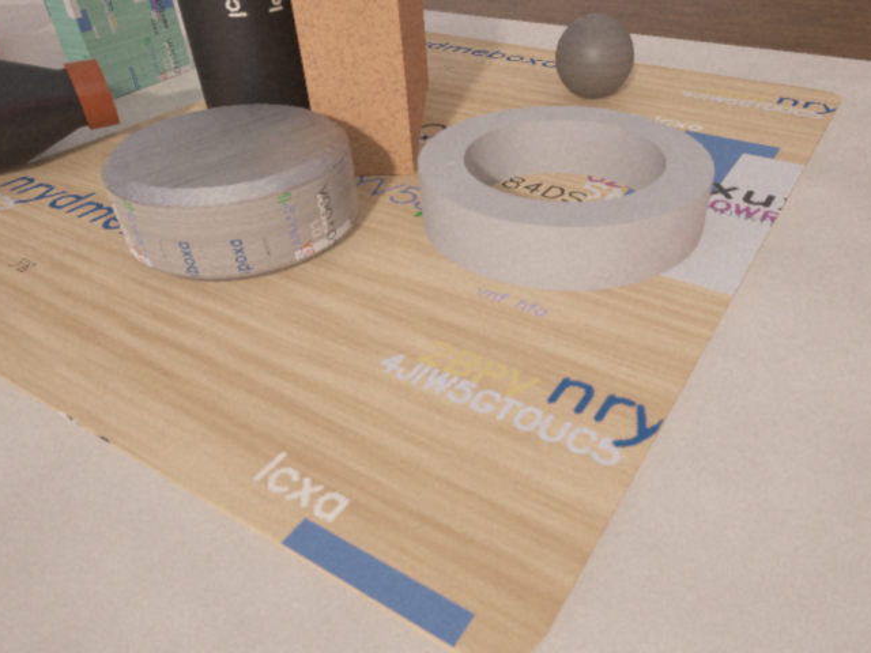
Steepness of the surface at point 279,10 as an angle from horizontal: 90 deg
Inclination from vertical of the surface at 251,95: 0 deg
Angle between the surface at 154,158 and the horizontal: 0 deg
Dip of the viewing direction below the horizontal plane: 37 deg
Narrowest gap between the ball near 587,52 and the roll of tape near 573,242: 6 centimetres
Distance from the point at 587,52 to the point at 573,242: 18 centimetres
